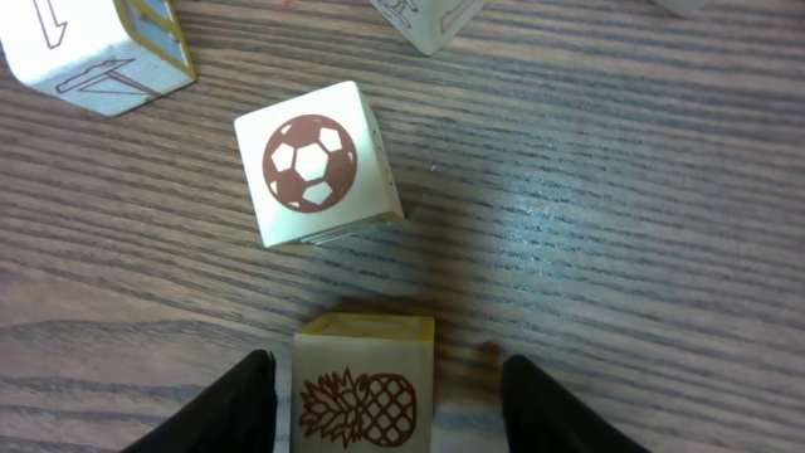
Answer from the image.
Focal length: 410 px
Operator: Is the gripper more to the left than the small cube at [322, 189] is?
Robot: no
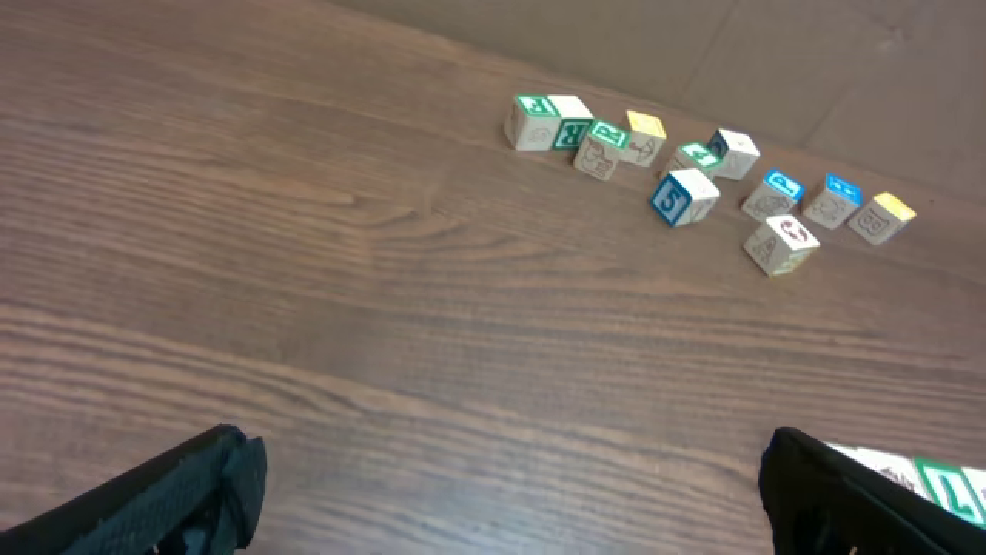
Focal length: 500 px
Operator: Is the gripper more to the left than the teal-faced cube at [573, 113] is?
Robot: yes
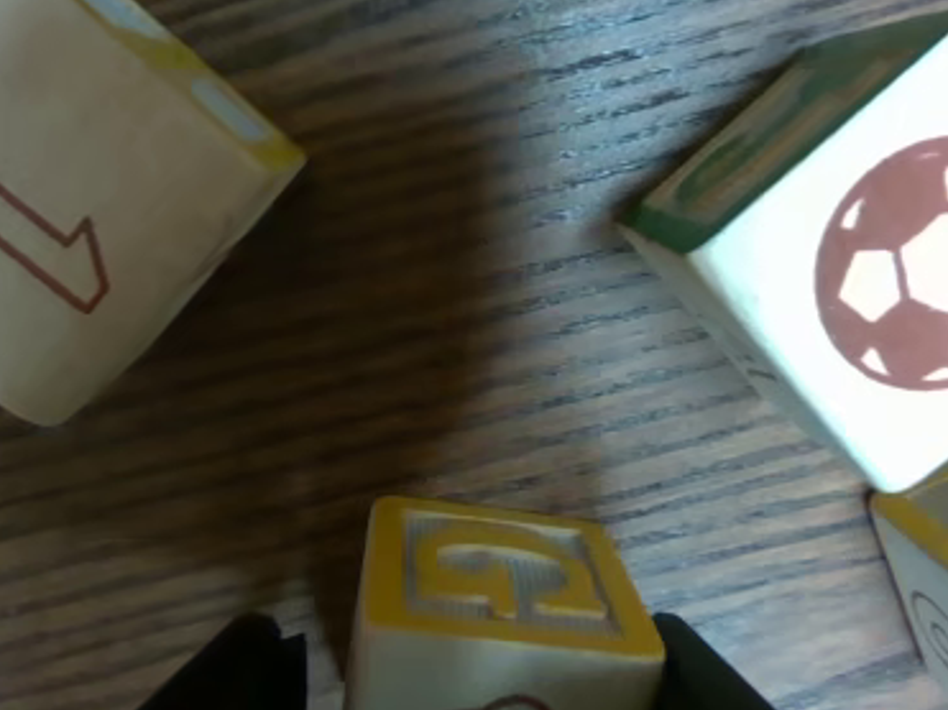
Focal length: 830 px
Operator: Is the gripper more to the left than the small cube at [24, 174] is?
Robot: no
